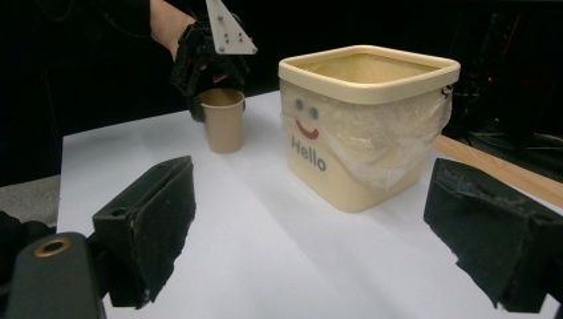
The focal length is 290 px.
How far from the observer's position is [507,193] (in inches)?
2.84

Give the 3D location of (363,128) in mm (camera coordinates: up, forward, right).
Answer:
(29, 270, 77)

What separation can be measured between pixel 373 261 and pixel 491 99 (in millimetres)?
2011

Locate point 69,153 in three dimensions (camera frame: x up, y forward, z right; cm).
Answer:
(0.9, 46.6, -34.4)

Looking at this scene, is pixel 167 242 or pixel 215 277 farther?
pixel 215 277

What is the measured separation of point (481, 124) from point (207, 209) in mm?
2104

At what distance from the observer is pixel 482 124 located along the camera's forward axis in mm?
1878

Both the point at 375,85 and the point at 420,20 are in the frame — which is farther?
the point at 420,20

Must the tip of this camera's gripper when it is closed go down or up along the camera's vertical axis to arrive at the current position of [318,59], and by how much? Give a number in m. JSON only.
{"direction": "up", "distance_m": 0.138}

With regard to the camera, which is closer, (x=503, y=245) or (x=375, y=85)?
(x=503, y=245)

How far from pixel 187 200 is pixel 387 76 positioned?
1.224ft

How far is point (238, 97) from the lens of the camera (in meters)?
0.456

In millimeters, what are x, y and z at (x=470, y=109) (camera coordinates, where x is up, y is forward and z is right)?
(325, 1883, 1246)

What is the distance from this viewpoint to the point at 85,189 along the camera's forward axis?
0.382 meters

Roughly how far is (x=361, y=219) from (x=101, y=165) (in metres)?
0.381

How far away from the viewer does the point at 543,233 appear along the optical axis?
62mm

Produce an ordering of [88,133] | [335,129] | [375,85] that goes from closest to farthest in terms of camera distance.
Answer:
[375,85] < [335,129] < [88,133]

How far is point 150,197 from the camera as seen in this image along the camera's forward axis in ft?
0.231

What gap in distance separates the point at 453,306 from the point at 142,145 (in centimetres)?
46.9

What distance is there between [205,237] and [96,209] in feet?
0.498

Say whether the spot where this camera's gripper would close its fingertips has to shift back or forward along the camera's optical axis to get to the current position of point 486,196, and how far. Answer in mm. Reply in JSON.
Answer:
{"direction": "back", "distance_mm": 38}

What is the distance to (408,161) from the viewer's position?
0.309 m

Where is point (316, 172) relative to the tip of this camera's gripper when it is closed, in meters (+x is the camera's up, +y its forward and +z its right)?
(-0.009, 0.234, 0.034)

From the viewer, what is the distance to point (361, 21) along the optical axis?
1288 millimetres

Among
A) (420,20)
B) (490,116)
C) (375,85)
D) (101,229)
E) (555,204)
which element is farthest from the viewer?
(490,116)

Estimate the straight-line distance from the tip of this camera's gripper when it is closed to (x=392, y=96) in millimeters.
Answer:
181

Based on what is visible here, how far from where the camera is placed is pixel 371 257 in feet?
0.909
